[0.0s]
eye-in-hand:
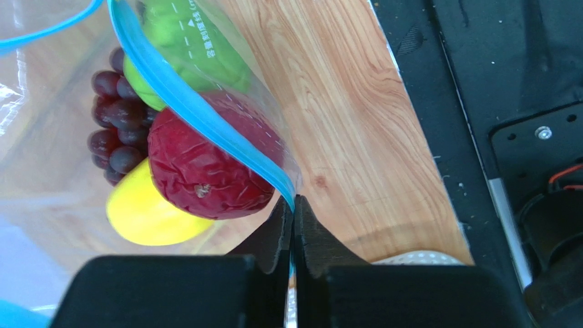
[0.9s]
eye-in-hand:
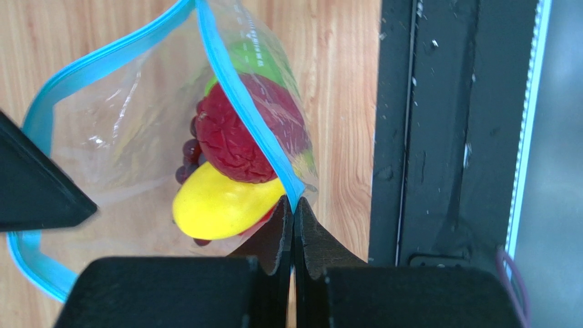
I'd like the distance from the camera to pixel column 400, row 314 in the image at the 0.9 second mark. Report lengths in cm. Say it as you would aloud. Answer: Three centimetres
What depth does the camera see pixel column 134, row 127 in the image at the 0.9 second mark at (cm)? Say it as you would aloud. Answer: Thirty-nine centimetres
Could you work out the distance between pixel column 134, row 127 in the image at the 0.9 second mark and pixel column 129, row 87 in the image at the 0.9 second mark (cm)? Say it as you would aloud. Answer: Five centimetres
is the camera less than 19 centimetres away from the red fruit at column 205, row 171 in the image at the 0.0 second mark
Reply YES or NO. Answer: YES
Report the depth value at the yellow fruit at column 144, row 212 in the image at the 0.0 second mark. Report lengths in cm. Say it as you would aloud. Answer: Eighteen centimetres
